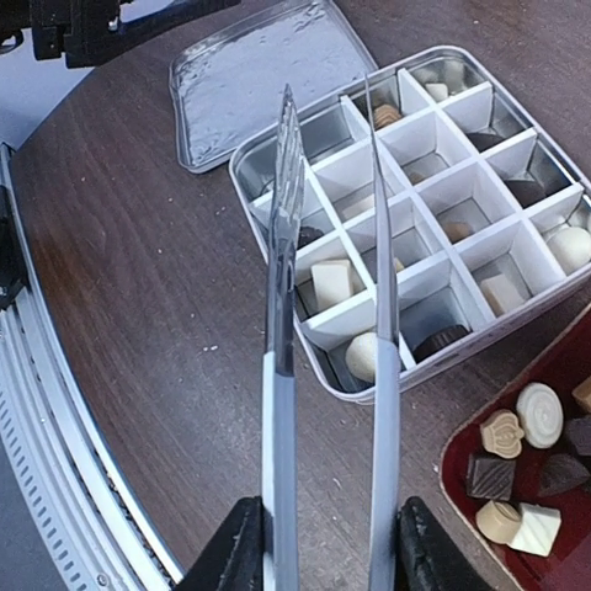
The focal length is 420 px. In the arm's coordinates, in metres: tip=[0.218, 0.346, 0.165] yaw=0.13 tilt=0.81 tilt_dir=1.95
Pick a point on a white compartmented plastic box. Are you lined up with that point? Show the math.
White compartmented plastic box: pixel (442, 181)
Spot straight below the gripper: (396, 472)
Error right in the picture ≈ 0.043 m
Error up in the picture ≈ 0.157 m
Picture right, in the arm's axes = (cos(yaw), sin(yaw)) = (cos(0.13), sin(0.13)) = (0.992, 0.130)
Picture up, in the arm's axes = (-sin(yaw), cos(yaw)) = (-0.130, 0.992)
Move = error right × picture right + error up × picture up = 0.043 × (0.992, 0.130) + 0.157 × (-0.130, 0.992) = (0.022, 0.161) m
Target = tip + move = (0.218, 0.346) + (0.022, 0.161) = (0.240, 0.507) m
Length of the move = √(0.022² + 0.161²) = 0.162 m
Lined up (within 0.02 m)? 0.162 ≥ 0.02, so no
